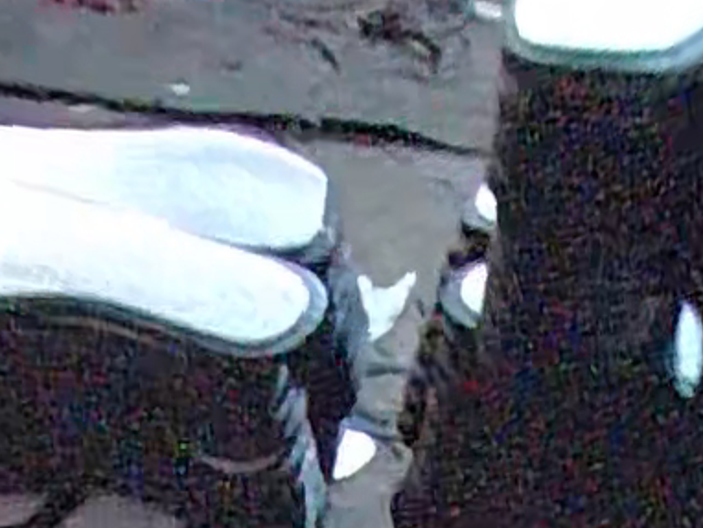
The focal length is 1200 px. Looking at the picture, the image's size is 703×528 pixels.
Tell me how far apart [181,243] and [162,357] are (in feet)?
0.210

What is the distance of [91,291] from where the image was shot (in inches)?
23.63

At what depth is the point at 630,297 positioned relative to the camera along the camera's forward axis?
1.773 feet

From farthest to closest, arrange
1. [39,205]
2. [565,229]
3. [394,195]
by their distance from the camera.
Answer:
[394,195] > [39,205] > [565,229]

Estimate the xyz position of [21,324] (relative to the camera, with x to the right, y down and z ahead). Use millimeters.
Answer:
(-169, 31, 617)

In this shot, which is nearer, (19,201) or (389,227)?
(19,201)

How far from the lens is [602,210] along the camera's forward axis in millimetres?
512

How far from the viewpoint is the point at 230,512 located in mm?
678

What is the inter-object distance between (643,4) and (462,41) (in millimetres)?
944

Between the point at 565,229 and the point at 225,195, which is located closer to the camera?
the point at 565,229

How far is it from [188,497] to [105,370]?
99mm

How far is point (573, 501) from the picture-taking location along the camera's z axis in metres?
0.588

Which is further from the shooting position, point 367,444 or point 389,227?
point 389,227

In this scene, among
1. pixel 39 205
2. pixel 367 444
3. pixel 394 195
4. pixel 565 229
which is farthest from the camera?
pixel 394 195

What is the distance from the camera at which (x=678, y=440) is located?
55.0cm

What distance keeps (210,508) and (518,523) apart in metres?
0.181

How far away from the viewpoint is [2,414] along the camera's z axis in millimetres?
662

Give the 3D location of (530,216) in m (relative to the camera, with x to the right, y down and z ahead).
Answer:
(0.078, -0.021, 0.526)

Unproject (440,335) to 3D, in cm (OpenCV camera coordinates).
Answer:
(4.6, 3.7, 61.2)

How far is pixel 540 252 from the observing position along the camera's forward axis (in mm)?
541

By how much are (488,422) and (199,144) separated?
8.79 inches

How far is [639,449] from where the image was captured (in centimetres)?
56.3

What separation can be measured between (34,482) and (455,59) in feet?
3.303
